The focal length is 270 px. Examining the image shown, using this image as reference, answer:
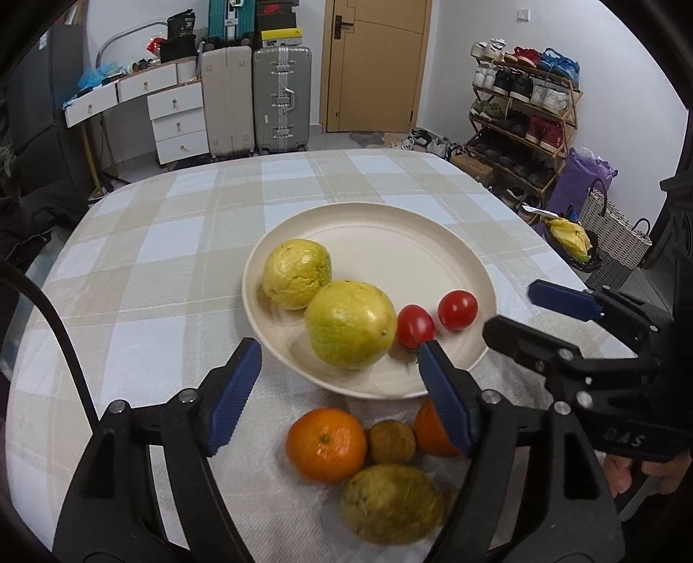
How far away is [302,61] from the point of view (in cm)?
136.6

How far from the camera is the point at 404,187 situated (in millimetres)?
439

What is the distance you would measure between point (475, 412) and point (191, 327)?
0.236 metres

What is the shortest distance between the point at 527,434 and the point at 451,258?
243 millimetres

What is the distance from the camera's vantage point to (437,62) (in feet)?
6.678

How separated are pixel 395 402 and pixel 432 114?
3.040m

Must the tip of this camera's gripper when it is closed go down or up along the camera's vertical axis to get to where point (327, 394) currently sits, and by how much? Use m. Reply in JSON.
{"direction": "down", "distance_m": 0.059}

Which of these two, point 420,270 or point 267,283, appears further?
point 420,270

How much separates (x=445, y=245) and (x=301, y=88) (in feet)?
5.832

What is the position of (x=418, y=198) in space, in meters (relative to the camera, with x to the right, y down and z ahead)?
(0.129, -0.121, 0.414)

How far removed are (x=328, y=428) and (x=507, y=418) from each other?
10.4 cm

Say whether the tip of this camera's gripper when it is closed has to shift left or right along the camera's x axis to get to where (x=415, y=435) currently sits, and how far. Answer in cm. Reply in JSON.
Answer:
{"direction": "right", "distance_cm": 5.1}

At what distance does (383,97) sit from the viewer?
2312 millimetres

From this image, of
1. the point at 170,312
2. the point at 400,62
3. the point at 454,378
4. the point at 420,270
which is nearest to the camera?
the point at 454,378

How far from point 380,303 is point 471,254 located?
16.4 centimetres

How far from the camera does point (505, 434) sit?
0.058 m

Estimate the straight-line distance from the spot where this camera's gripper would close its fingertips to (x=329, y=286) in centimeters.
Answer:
5.4

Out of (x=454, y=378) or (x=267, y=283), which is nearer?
(x=454, y=378)

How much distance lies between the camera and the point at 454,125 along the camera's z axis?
2165 mm

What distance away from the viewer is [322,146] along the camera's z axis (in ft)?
7.014

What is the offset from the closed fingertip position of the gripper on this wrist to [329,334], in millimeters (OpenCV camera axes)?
(-6, 4, 32)

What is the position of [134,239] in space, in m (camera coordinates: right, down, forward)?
(-0.305, -0.048, 0.307)

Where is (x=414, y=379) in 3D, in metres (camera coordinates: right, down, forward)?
(0.057, 0.082, 0.186)

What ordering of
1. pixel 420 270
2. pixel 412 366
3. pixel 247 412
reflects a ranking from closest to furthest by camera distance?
pixel 247 412
pixel 412 366
pixel 420 270

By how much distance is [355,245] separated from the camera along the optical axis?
304mm

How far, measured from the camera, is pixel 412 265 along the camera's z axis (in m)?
0.285

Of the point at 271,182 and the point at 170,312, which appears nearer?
the point at 170,312
